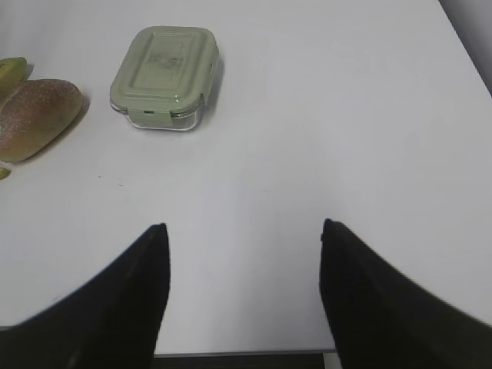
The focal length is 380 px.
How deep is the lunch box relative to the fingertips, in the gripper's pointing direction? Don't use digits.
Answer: Thirty-two centimetres.
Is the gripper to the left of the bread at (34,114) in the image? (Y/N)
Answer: N.
